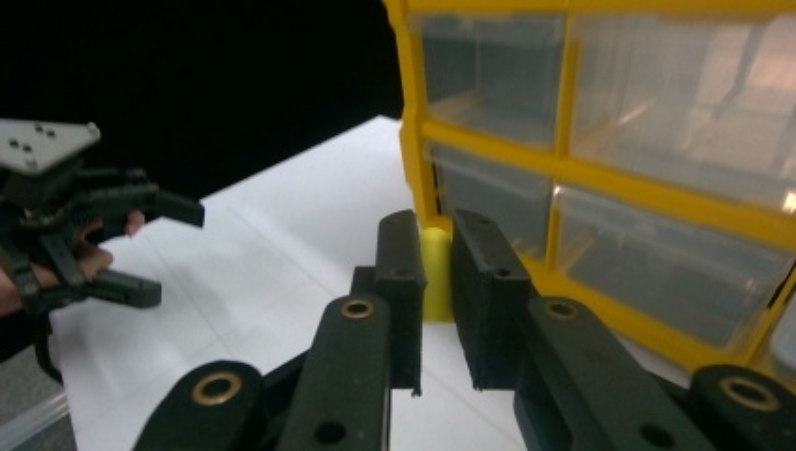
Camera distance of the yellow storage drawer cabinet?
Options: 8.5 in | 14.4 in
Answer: 8.5 in
